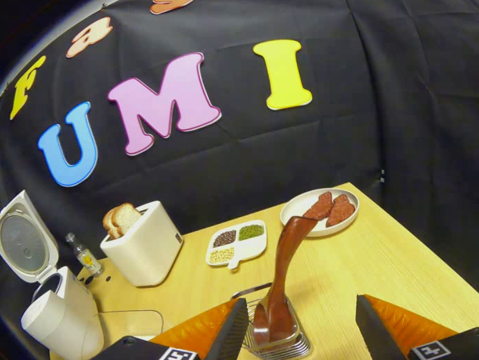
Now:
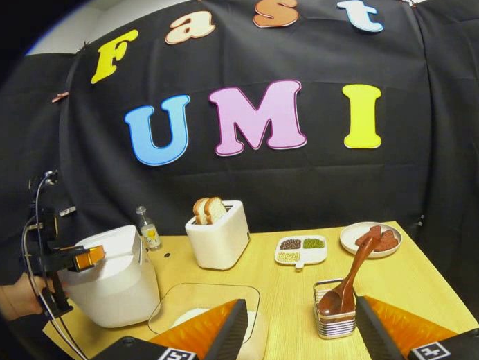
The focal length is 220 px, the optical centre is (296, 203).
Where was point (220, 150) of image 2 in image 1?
[130, 149]
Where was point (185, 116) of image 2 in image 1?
[88, 123]
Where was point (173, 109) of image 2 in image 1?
[76, 120]
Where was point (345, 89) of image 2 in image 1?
[256, 48]
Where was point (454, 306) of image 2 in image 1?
[453, 286]
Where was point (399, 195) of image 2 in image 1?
[348, 151]
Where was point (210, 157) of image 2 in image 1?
[123, 160]
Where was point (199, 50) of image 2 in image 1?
[96, 54]
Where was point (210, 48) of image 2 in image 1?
[106, 48]
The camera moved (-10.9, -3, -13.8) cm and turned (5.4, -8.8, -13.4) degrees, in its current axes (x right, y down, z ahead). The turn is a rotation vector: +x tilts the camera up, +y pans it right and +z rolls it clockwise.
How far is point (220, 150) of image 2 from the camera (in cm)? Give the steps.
In image 1: (130, 149)
Lens distortion: too large to triangulate
Depth ≈ 79.7 cm
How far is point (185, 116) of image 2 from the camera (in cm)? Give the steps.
In image 1: (88, 123)
Lens distortion: too large to triangulate
Depth ≈ 73.3 cm
